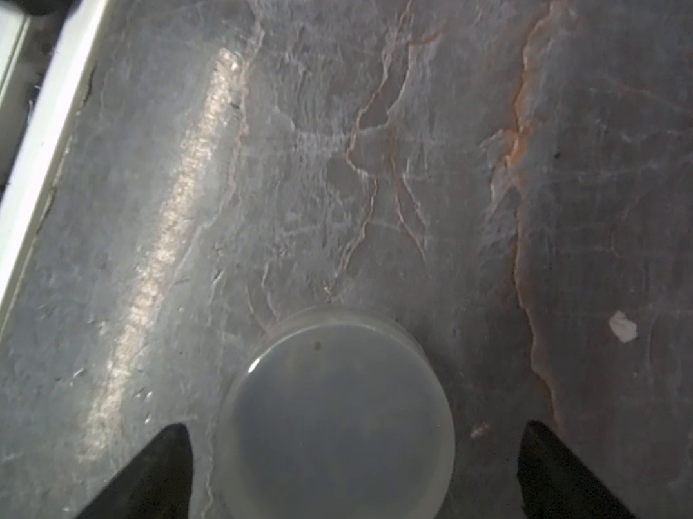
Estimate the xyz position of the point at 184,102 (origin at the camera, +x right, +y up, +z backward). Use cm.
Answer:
(-4.2, 3.8, -11.0)

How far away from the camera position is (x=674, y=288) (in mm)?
114

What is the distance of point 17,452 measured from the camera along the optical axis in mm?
119

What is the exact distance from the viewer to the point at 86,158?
0.111 metres

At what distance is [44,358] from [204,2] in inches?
3.74

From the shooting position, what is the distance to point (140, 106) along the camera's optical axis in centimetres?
11.0

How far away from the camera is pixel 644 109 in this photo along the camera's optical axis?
110 mm

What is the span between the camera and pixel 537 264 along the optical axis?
0.114m

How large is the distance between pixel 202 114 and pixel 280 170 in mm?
24

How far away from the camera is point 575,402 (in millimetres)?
117

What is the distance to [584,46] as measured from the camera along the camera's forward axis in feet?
0.354

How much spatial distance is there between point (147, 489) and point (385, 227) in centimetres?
7.2

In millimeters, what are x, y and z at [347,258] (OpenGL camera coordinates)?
(0, 1, -113)

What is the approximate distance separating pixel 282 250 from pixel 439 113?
0.053 m

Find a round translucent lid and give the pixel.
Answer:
[336,454]
